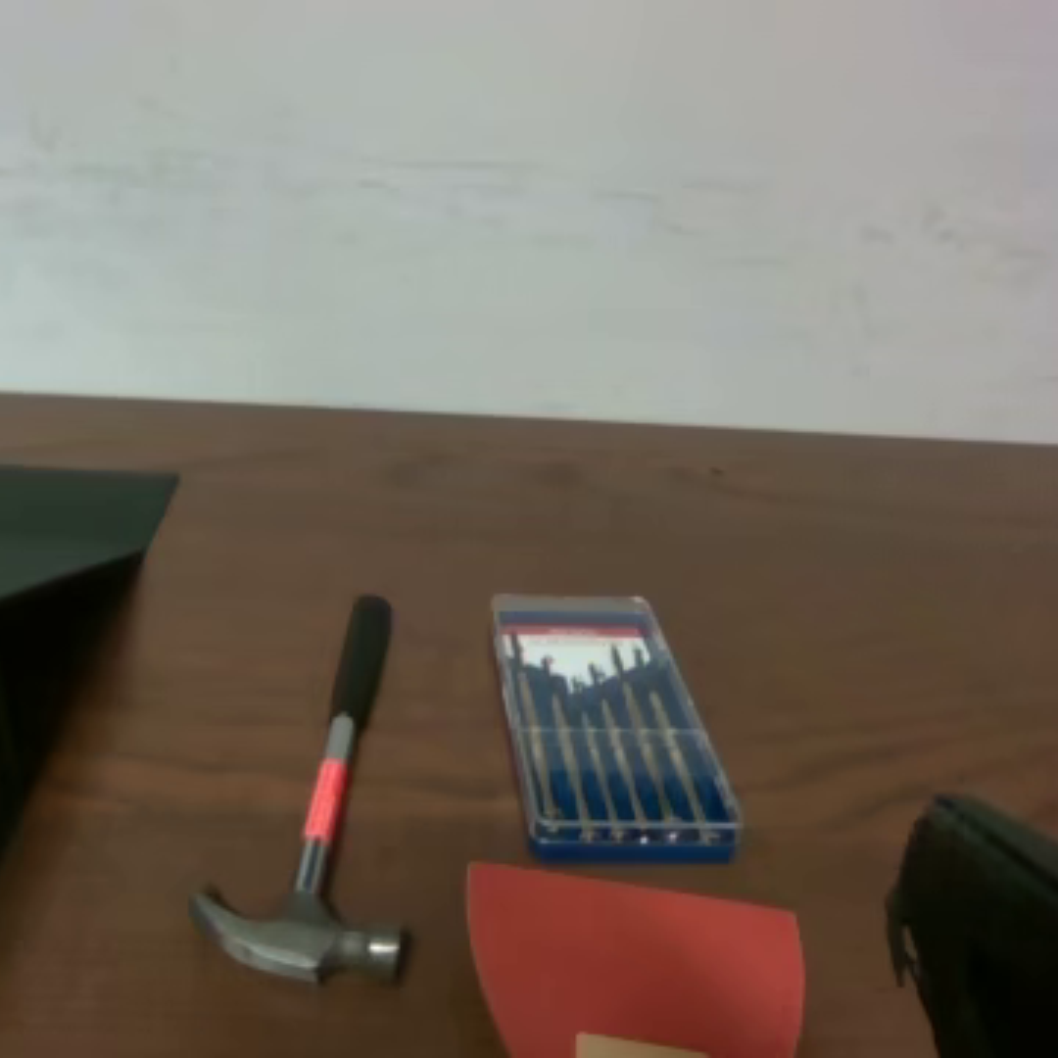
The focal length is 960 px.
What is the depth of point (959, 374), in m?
0.605
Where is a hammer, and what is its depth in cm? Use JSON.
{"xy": [315, 839], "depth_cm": 29.9}
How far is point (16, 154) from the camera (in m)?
0.547
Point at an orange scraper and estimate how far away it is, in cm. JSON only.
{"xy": [636, 956], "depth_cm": 26.4}
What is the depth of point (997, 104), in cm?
52.8
